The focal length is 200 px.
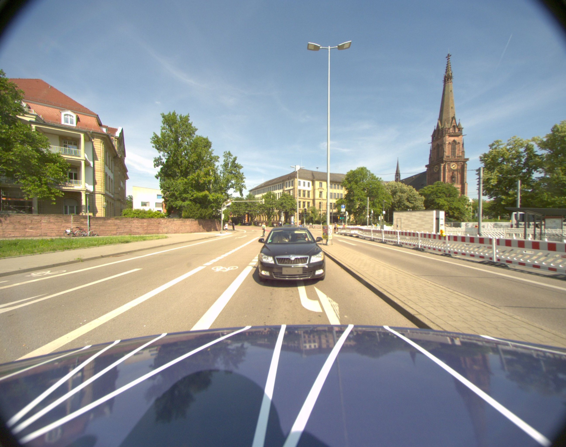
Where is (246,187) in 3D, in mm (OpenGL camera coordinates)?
(-6828, 6941, -36332)

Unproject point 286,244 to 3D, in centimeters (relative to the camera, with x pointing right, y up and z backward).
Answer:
(9, -60, -634)

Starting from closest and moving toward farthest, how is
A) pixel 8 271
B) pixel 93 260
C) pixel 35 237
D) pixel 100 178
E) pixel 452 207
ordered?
pixel 8 271, pixel 93 260, pixel 35 237, pixel 100 178, pixel 452 207

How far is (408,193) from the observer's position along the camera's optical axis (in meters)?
68.4

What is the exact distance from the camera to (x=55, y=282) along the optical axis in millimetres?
6127

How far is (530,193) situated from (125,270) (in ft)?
198

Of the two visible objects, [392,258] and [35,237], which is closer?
[392,258]

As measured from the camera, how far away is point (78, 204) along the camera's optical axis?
3015 centimetres

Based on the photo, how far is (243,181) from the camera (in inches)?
1413

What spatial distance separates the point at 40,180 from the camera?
19821 mm

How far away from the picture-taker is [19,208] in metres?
26.0

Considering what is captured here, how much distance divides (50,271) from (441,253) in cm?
1739

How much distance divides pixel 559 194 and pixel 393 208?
115 ft

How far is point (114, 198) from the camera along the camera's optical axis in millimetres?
39212

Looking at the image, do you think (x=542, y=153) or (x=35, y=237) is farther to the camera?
(x=542, y=153)

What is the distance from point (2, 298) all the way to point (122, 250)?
8.41 metres

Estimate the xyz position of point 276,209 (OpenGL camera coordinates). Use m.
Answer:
(-2.86, 6.01, -72.44)

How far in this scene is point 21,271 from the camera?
7.19m

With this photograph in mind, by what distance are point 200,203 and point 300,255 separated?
33.2 metres

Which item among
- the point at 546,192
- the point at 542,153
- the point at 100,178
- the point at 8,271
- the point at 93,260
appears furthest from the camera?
the point at 542,153

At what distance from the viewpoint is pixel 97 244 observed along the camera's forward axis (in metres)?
13.0

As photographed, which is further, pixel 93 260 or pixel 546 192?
pixel 546 192

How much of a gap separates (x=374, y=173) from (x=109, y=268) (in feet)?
234
